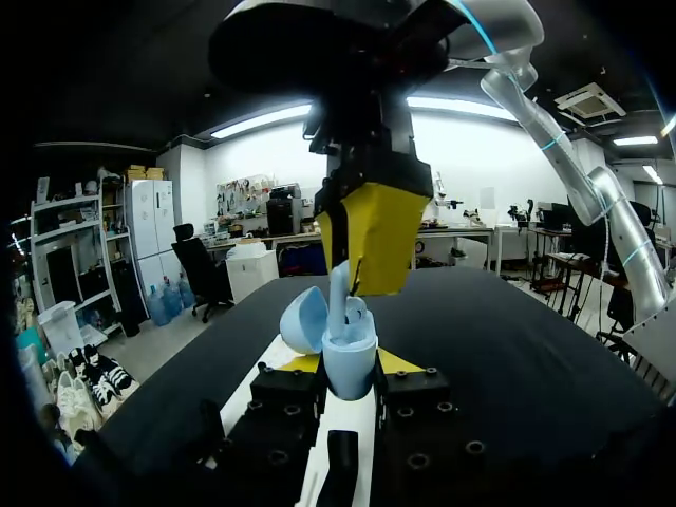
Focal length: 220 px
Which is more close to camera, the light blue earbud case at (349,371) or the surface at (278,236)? light blue earbud case at (349,371)
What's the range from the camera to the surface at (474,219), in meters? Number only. 2.207
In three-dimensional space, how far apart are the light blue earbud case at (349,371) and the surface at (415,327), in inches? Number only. 11.4
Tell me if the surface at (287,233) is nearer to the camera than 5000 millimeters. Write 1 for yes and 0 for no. 1
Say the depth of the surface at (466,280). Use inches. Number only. 21.4
